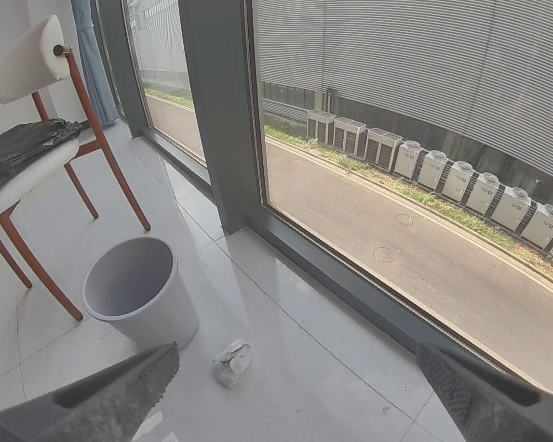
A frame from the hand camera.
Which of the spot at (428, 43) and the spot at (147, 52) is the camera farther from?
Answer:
the spot at (147, 52)
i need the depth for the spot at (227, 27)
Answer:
531 mm
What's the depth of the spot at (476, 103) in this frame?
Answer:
316 mm
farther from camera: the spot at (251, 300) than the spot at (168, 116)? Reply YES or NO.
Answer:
NO
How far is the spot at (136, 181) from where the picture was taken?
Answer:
1269 mm
